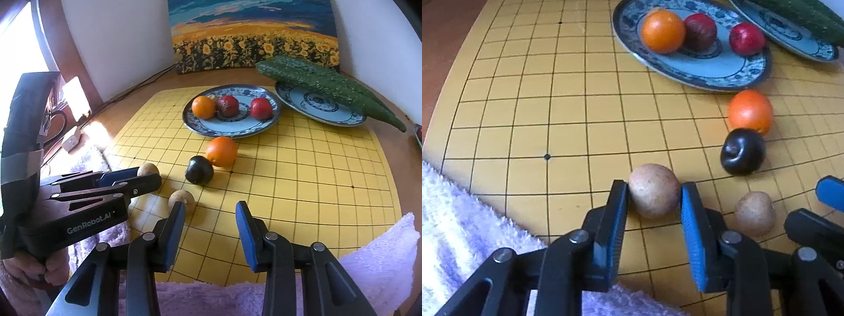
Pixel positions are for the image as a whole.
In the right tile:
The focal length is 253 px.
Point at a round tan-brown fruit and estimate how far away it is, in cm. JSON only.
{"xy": [654, 190], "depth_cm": 10.8}
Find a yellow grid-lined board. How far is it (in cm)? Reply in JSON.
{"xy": [538, 89], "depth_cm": 15.6}
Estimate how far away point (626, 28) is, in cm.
19.9
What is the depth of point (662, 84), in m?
0.18
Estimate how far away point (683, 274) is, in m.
0.11
